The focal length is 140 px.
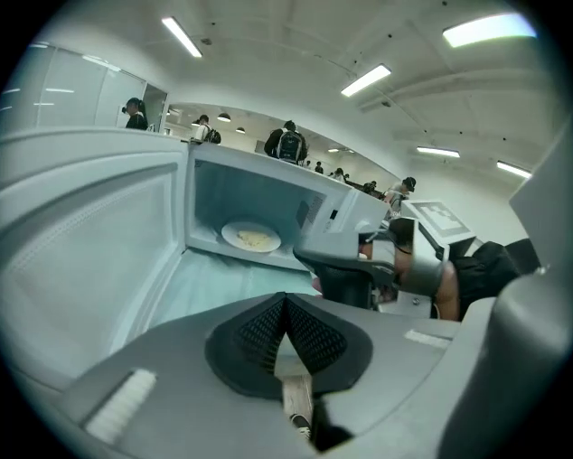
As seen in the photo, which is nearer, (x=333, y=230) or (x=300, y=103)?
(x=333, y=230)

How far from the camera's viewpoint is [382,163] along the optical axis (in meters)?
3.62

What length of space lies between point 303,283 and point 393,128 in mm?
5331

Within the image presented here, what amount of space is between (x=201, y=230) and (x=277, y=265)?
0.698 ft

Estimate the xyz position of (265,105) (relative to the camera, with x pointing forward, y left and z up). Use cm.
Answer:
(261.3, 52.3, 306.8)

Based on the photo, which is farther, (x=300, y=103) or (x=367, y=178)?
(x=367, y=178)

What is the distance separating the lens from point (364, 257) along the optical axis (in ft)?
0.36

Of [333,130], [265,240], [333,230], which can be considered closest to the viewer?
[333,230]

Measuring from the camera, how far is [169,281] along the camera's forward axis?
0.672 feet

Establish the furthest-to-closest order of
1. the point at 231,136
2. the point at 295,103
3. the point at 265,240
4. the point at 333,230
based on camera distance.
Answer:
the point at 231,136
the point at 295,103
the point at 265,240
the point at 333,230

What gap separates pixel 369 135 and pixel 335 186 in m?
4.60

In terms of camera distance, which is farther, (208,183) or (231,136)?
(231,136)

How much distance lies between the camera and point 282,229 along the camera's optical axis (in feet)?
1.51

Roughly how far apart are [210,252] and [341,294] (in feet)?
1.02

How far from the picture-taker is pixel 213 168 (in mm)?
345

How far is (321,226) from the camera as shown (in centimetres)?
29.6

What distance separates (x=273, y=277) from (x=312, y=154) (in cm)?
485.4

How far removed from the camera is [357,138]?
3207mm

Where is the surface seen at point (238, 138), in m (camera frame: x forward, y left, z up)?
(4.029, 1.678, 3.152)

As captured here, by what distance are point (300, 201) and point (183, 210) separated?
34.4 centimetres

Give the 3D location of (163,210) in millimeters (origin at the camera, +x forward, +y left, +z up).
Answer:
(175, 201, 29)

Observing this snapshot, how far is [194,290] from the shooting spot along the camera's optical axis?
21.7cm

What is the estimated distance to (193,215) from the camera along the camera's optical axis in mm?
279
